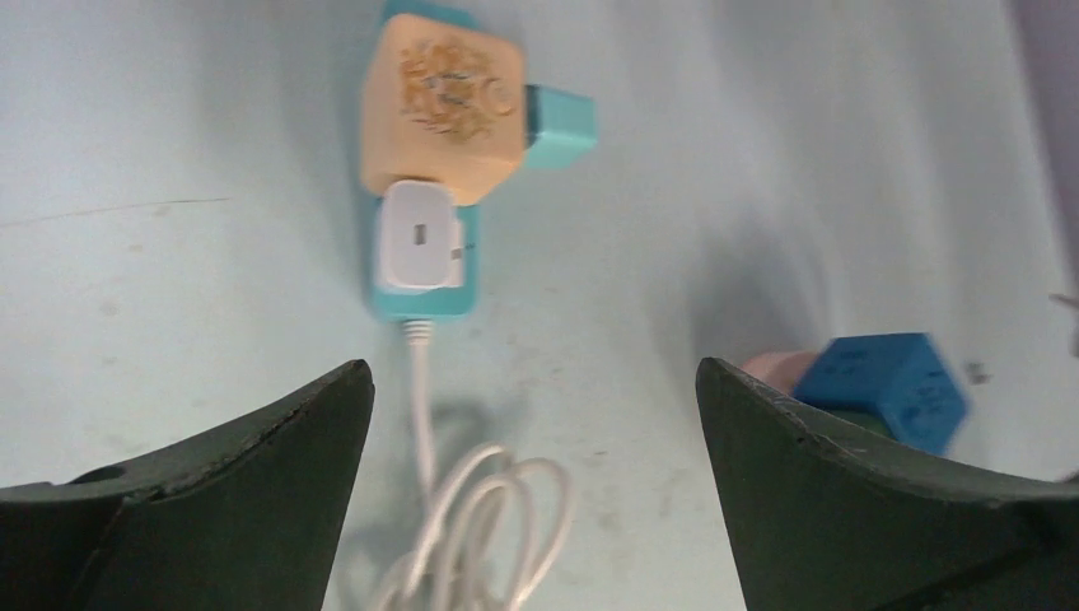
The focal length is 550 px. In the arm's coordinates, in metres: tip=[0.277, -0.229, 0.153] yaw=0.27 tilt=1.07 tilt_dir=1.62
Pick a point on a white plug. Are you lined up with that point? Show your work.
White plug: at (417, 215)
Where the gripper would land, going straight down: (432, 377)
Gap right in the image ≈ -0.021 m
Gap up in the image ≈ 0.063 m
Image right, in the arm's axes = (cos(yaw), sin(yaw)) = (cos(0.27), sin(0.27)) = (0.964, 0.267)
Image up, in the arm's axes = (-sin(yaw), cos(yaw)) = (-0.267, 0.964)
Move = gap right × image right + gap up × image up = -0.021 × (0.964, 0.267) + 0.063 × (-0.267, 0.964) = (-0.037, 0.055) m
New position = tip + move = (0.277, -0.229) + (-0.037, 0.055) = (0.240, -0.174) m
Length of the move = √((-0.037)² + 0.055²) = 0.066 m
Lined up (within 0.02 m)? 0.066 ≥ 0.02, so no
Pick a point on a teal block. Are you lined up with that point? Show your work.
Teal block: at (564, 136)
Where the gripper would land, going straight down: (432, 377)
Gap right in the image ≈ 0.044 m
Gap up in the image ≈ 0.109 m
Image right, in the arm's axes = (cos(yaw), sin(yaw)) = (cos(0.27), sin(0.27)) = (0.964, 0.267)
Image up, in the arm's axes = (-sin(yaw), cos(yaw)) = (-0.267, 0.964)
Move = gap right × image right + gap up × image up = 0.044 × (0.964, 0.267) + 0.109 × (-0.267, 0.964) = (0.013, 0.117) m
New position = tip + move = (0.277, -0.229) + (0.013, 0.117) = (0.290, -0.112) m
Length of the move = √(0.013² + 0.117²) = 0.118 m
Lined up (within 0.02 m)? 0.118 ≥ 0.02, so no
